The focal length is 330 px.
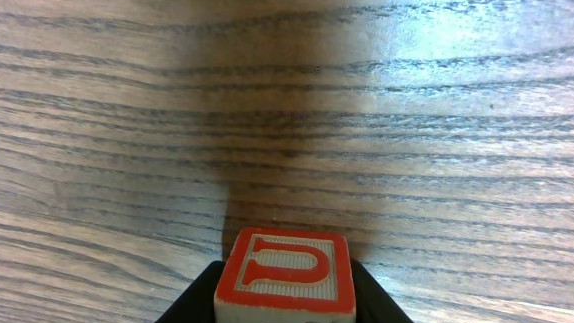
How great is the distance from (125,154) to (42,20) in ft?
0.129

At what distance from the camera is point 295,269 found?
0.080 metres

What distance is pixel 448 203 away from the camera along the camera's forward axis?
0.088 metres

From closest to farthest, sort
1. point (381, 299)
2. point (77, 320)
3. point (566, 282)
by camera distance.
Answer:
1. point (381, 299)
2. point (566, 282)
3. point (77, 320)

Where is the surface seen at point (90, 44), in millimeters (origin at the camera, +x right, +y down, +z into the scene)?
(-51, -30, 82)

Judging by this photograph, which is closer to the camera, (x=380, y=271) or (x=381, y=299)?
(x=381, y=299)

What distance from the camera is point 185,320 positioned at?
0.197 feet

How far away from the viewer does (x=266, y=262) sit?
82mm

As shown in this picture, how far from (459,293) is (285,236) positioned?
2.16 inches

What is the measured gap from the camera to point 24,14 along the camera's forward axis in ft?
0.266

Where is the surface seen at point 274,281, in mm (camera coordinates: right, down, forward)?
(-3, 29, 77)

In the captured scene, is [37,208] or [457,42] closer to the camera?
[457,42]

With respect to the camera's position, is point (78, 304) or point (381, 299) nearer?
point (381, 299)

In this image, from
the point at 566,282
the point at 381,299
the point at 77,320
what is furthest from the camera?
the point at 77,320

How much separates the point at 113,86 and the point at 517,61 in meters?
0.100

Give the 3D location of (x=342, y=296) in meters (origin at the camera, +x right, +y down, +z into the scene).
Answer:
(0.013, 0.031, 0.074)

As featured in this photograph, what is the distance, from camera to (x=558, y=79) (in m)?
0.076

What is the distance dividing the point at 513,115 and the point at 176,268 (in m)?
0.103

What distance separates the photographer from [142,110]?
86 mm

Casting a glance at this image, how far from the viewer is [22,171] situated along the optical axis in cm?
9.6

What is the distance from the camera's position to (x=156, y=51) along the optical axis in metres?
0.081

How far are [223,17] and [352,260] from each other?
0.073 m
